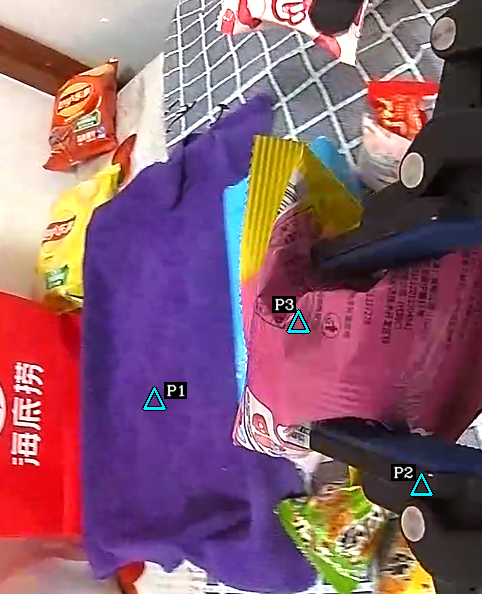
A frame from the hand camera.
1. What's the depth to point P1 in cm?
40.1 cm.
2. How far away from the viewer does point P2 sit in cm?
7.3 cm.
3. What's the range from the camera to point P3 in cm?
10.2 cm.
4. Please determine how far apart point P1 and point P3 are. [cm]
32.3 cm.
